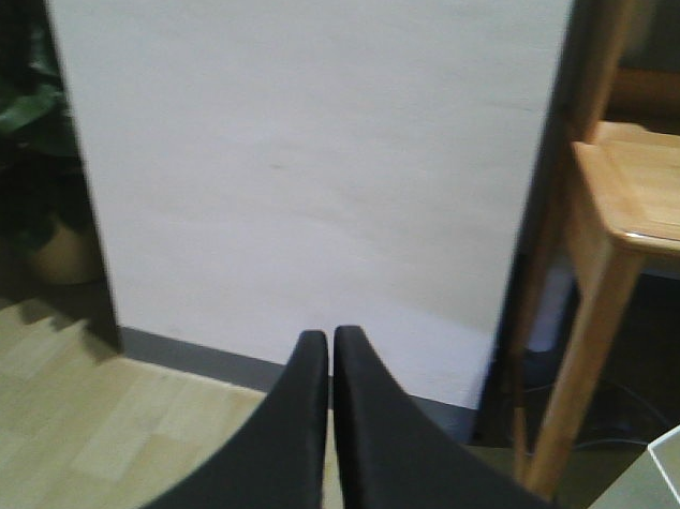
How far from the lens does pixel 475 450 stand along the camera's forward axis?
4.098 feet

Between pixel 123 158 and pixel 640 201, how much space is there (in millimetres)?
921

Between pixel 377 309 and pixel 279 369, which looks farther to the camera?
pixel 279 369

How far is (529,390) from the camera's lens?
4.491 ft

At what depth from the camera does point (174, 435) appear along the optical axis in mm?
1201

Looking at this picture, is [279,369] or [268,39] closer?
[268,39]

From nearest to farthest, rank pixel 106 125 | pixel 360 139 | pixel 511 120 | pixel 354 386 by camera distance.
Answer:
pixel 354 386 → pixel 511 120 → pixel 360 139 → pixel 106 125

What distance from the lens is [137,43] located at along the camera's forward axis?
93.4 centimetres

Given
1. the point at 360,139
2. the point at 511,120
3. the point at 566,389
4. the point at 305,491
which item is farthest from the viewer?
the point at 360,139

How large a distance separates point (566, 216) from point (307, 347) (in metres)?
0.885

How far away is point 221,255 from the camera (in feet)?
3.756

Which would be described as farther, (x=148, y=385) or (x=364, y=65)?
(x=148, y=385)

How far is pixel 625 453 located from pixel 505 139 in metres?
0.825

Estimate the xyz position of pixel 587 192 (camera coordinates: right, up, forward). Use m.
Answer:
(0.335, 0.085, 0.729)

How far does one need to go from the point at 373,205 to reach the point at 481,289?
0.864 feet

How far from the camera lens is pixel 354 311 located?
112.9 centimetres

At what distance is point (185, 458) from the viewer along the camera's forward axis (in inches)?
45.42

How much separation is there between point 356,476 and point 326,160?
0.910 m

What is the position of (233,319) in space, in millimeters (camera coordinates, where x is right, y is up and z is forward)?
(-248, -152, 1238)

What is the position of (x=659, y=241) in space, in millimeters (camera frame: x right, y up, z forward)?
(353, 15, 601)

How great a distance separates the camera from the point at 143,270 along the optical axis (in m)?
1.230

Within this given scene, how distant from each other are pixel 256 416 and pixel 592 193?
718 millimetres

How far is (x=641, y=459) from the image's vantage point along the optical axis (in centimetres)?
43.4
